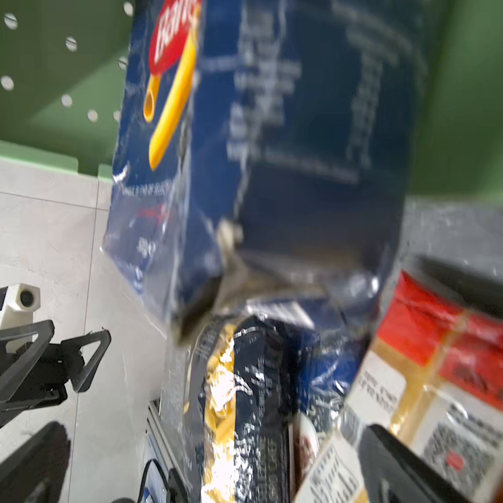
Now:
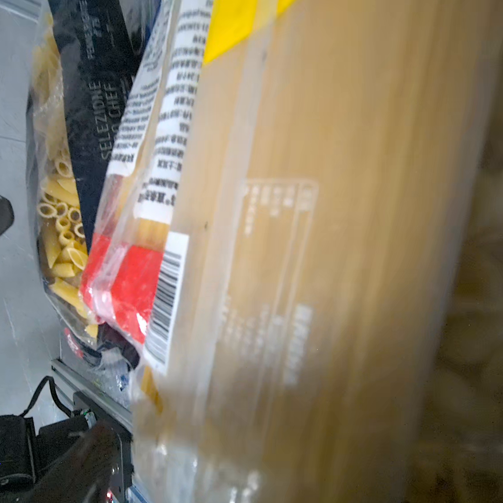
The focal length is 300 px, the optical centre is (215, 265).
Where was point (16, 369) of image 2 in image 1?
[123, 407]
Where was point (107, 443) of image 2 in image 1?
on the gripper
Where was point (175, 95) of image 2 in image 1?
out of view
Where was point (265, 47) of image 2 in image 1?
out of view
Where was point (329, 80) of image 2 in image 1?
out of view
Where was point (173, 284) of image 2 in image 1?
out of view
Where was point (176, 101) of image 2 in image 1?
out of view
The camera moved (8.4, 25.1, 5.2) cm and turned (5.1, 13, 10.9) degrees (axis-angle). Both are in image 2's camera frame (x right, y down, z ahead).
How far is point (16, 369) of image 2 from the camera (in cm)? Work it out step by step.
Match in image 1: (123, 407)
Lens distortion: small, but non-square pixels can throw off triangulation
Depth ≈ 60.0 cm
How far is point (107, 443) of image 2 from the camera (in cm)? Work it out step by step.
Match in image 1: it moves with the camera, so can't triangulate
Depth ≈ 8.6 cm
